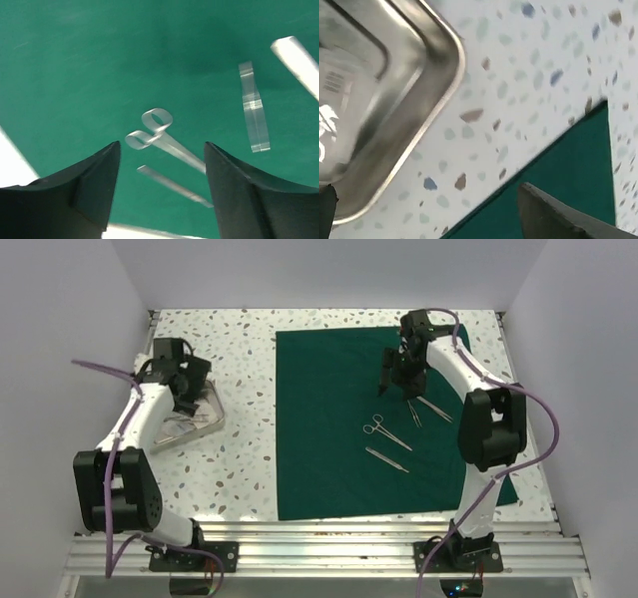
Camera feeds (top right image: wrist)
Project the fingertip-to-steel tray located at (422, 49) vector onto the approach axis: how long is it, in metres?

0.136

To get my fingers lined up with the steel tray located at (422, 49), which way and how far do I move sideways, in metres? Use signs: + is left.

0.007

